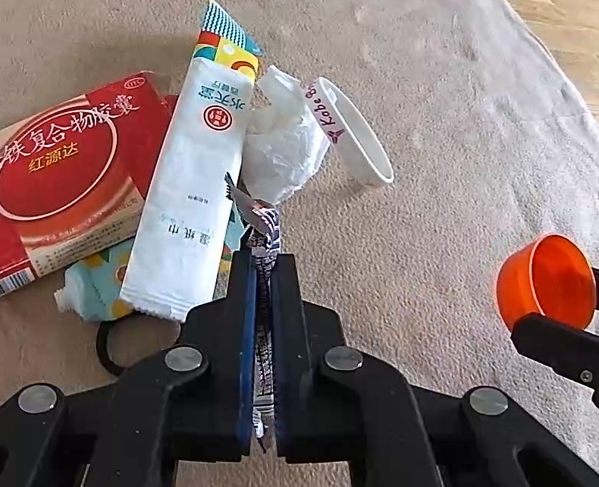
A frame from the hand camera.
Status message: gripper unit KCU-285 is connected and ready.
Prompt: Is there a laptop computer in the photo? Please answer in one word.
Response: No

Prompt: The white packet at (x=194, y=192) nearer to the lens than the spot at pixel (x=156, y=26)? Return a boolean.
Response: True

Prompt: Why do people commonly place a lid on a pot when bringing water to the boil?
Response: A lid retains heat, so the water boils sooner.

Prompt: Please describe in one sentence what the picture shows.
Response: A black gripper is positioned over a thin crumpled wrapper on a beige fabric surface, with a red box, a long white packet, a white ring-shaped item and other small objects nearby, and an orange cup-shaped object at the right.

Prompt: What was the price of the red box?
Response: The price of the red box cannot be determined from the photo.

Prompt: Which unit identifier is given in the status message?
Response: KCU-285

